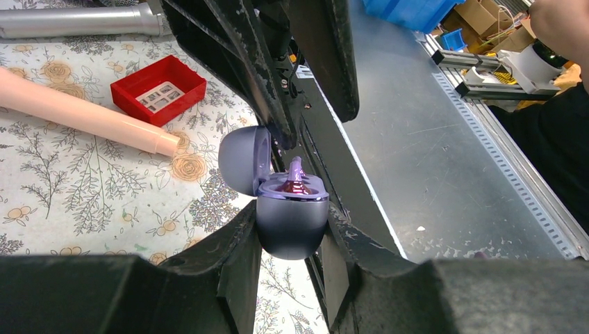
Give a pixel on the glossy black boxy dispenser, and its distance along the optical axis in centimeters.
No glossy black boxy dispenser in this image
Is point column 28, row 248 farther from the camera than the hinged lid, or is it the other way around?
Point column 28, row 248
